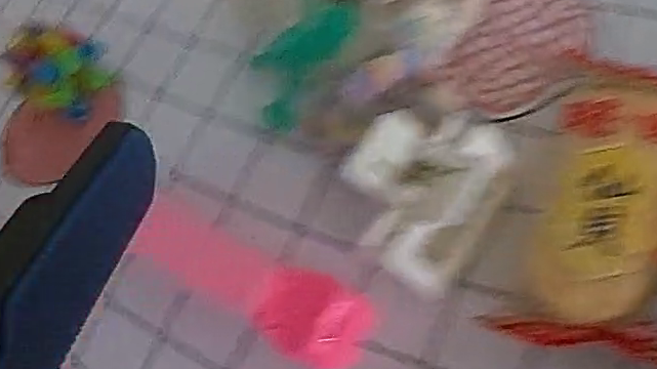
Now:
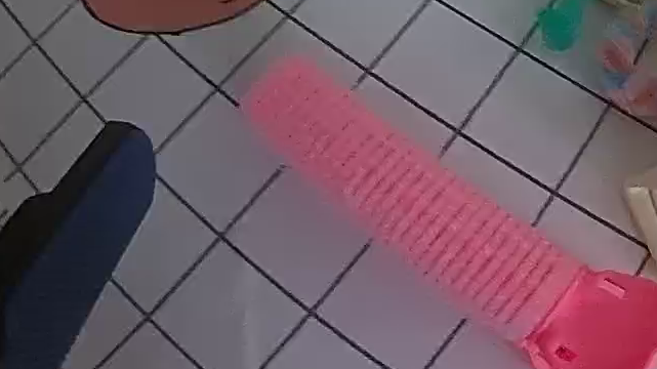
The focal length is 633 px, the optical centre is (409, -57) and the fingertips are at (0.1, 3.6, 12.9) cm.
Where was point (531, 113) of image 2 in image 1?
[276, 179]
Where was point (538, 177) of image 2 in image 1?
[285, 224]
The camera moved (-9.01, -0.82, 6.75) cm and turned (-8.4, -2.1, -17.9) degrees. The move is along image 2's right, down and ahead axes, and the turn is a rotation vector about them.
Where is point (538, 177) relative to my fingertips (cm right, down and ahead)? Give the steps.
Match in image 1: (285, 224)
Lens distortion: too large to triangulate
Estimated depth ≈ 14.7 cm
Right of the camera ≈ 3.2 cm
Down from the camera ≈ 5.8 cm
Offset = (right, down, depth) − fingertips = (3.2, 5.8, 14.7) − (0.1, 3.6, 12.9) = (3.1, 2.2, 1.8) cm
Between the fingers? no
